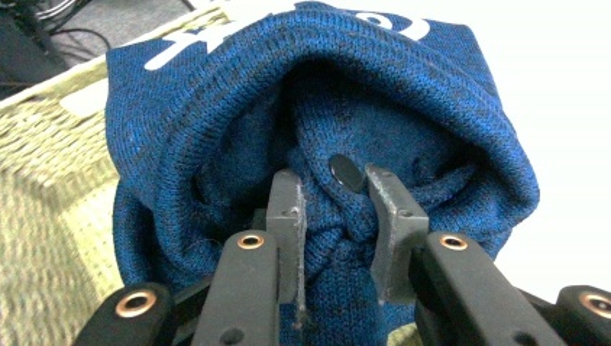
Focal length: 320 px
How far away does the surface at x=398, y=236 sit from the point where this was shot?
About 3 inches.
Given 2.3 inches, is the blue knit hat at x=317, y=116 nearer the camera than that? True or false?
False.
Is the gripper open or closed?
Closed on the fabric
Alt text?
A dark gripper pinches a folded blue knit item with white lettering, next to a beige woven surface.
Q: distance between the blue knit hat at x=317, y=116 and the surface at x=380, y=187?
About 1 inch.
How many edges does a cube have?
A cube has 12 edges.
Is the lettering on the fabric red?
No, it's white.
